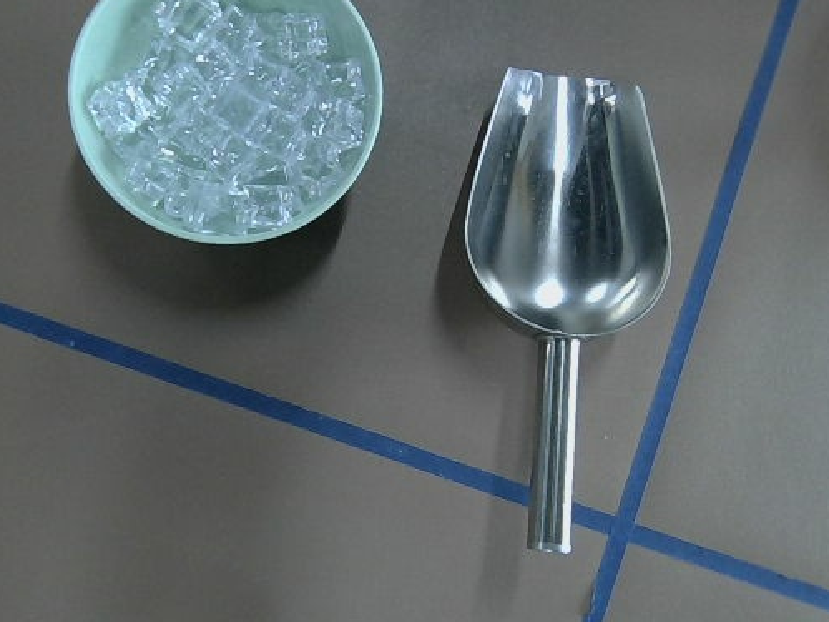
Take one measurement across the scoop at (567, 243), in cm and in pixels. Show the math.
Actual span ≈ 23.6 cm
Edge pixels: (567, 77), (567, 551)
Apparent span = 551 - 77 = 474 px
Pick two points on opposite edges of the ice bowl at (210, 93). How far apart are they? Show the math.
Actual span ≈ 13.5 cm
Edge pixels: (68, 93), (381, 93)
Apparent span = 381 - 68 = 313 px
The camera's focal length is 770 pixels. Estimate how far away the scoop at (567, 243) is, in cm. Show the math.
Depth = focal length × actual span / apparent span = 770 × 23.6 / 474 = 38.3 cm
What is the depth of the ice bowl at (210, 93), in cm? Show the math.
Depth = focal length × actual span / apparent span = 770 × 13.5 / 313 = 33.2 cm
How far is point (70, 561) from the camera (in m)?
0.367
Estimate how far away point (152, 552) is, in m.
0.370
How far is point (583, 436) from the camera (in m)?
0.391
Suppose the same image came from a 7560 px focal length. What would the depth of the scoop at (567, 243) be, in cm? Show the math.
Depth = focal length × actual span / apparent span = 7560 × 23.6 / 474 = 376.4 cm
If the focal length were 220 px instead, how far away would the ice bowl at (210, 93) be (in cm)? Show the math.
Depth = focal length × actual span / apparent span = 220 × 13.5 / 313 = 9.5 cm
